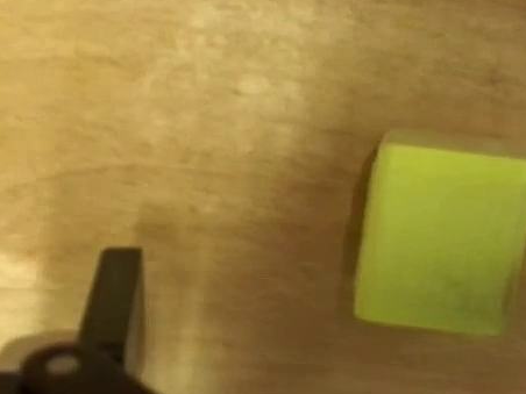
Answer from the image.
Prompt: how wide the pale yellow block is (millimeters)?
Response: 30 mm

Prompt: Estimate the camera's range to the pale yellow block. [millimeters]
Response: 154 mm

